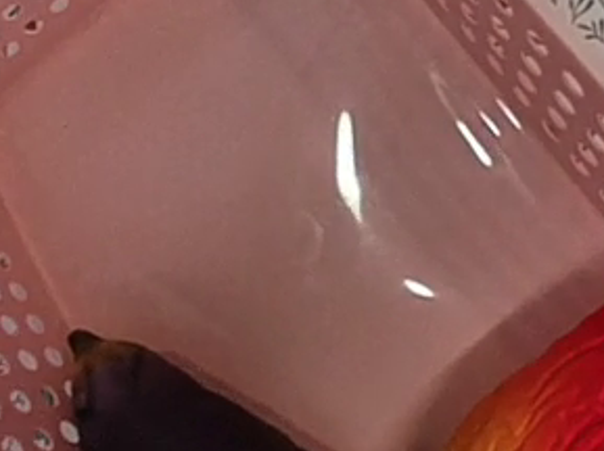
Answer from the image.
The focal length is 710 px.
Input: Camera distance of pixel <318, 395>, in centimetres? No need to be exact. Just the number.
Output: 25
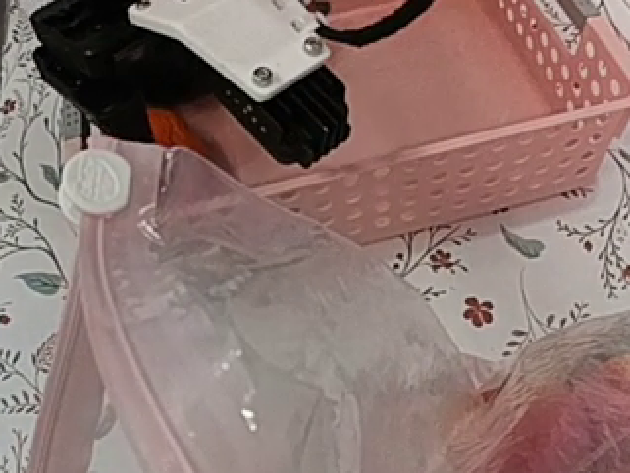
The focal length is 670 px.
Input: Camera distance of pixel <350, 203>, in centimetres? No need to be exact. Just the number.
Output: 32
